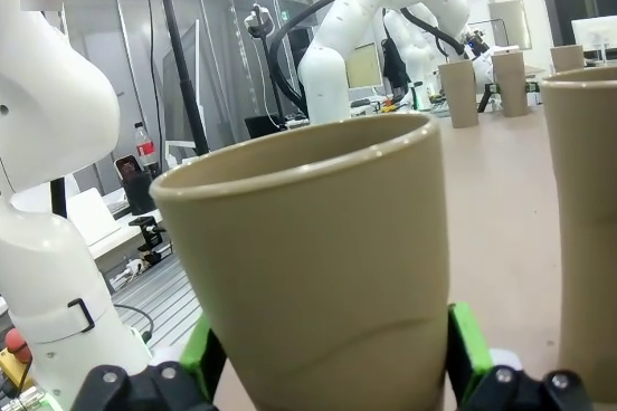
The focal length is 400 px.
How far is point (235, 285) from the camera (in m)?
0.081
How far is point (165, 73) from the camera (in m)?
1.477
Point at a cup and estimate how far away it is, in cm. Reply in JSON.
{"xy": [316, 268], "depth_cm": 7.6}
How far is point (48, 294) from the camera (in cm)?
30.1
